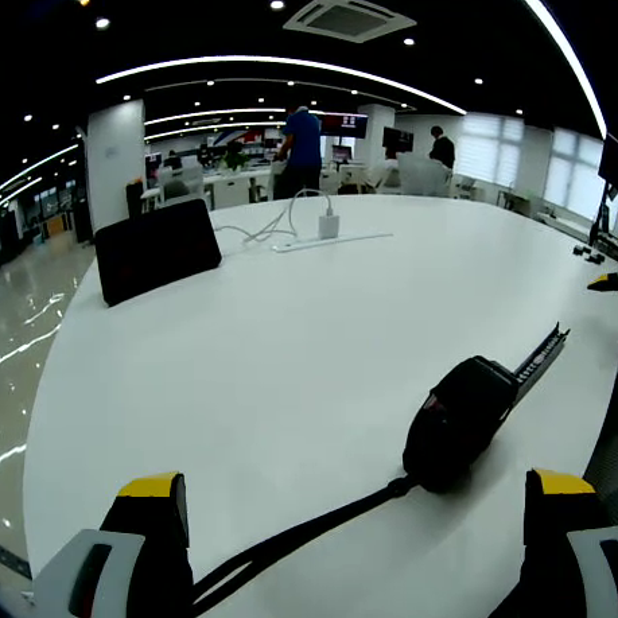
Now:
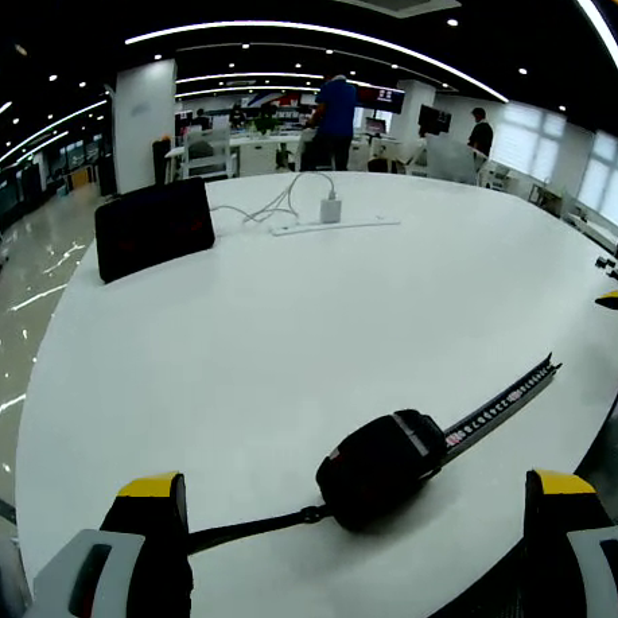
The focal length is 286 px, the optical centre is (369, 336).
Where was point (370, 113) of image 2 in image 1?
[336, 141]
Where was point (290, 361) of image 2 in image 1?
[331, 354]
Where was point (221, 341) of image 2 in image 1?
[254, 344]
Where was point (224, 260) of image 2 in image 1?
[232, 277]
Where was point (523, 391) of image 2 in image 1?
[544, 354]
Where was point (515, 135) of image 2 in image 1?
[476, 145]
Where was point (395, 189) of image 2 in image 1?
[377, 206]
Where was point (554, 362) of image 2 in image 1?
[562, 330]
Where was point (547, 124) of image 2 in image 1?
[506, 130]
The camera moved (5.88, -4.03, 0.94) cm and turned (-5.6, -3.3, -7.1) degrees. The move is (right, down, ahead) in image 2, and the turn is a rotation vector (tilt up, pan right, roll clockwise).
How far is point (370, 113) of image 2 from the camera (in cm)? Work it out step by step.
Match in image 1: (336, 141)
Lens distortion: too large to triangulate
Estimated depth ≈ 343.9 cm
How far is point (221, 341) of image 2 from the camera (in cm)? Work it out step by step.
Match in image 1: (254, 344)
Lens distortion: too large to triangulate
Estimated depth ≈ 28.8 cm
